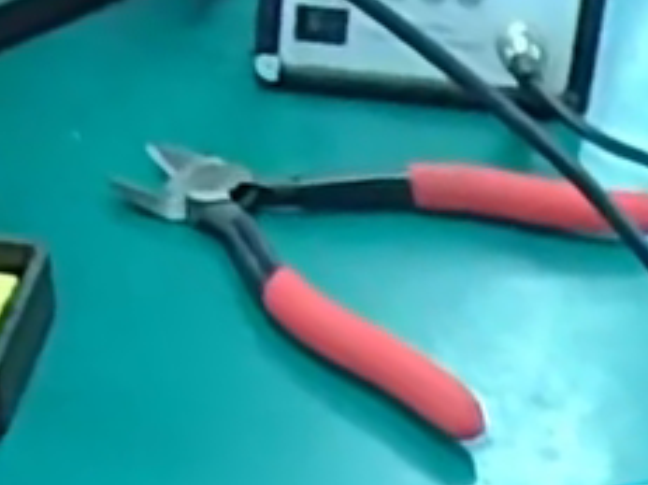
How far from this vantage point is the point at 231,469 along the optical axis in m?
0.446

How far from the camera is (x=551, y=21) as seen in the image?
2.056 feet

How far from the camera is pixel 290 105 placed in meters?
0.655

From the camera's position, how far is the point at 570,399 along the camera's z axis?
48.8 centimetres

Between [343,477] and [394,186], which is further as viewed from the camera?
[394,186]

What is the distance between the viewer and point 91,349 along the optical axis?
0.485 metres

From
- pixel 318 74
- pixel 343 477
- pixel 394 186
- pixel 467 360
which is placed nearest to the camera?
pixel 343 477

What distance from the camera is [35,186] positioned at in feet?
1.881

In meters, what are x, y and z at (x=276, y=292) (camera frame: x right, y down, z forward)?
(-0.015, 0.016, 0.508)

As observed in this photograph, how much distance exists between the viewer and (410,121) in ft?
2.145

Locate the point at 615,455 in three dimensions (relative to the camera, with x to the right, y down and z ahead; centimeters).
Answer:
(8.1, 6.0, 46.3)

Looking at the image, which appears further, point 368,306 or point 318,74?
point 318,74

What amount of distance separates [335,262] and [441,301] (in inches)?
1.55

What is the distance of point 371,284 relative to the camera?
54.6cm

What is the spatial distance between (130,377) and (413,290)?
114mm

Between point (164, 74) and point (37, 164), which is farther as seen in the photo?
point (164, 74)

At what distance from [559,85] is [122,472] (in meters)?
0.271

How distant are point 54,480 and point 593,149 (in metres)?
0.230

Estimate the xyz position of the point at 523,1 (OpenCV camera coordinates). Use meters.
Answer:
(0.076, -0.092, 0.627)

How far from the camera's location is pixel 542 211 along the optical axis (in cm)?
56.4

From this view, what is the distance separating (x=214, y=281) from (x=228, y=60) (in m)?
0.168

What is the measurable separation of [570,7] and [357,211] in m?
0.125

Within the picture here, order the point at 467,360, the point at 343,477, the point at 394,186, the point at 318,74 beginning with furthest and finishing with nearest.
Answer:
the point at 318,74 > the point at 394,186 > the point at 467,360 > the point at 343,477
